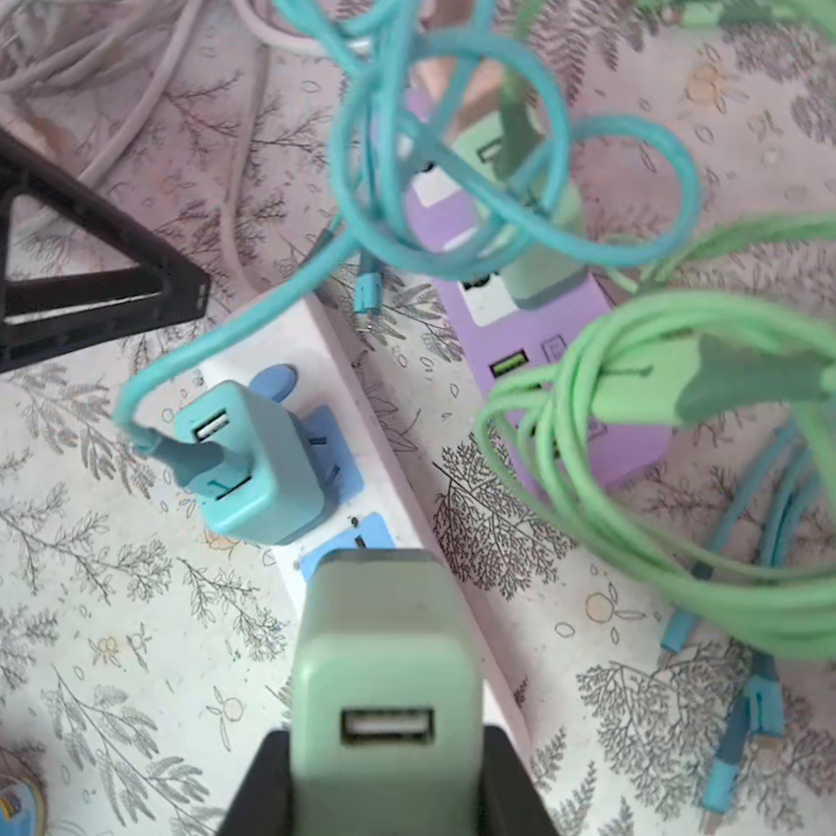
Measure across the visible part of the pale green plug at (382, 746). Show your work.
Real size ≈ 2.4 cm
Opposite edges: (291, 746), (481, 748)
Size in the image = √((481 - 291)² + (748 - 746)²) = 190 px
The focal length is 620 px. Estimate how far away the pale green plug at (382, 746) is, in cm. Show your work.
Depth = focal length × real size / size in the image = 620 × 2.4 / 190 = 7.8 cm
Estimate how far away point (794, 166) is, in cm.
22.6
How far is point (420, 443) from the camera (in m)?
0.245
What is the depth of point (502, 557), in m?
0.227
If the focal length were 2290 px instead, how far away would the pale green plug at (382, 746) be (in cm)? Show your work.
Depth = focal length × real size / size in the image = 2290 × 2.4 / 190 = 28.9 cm
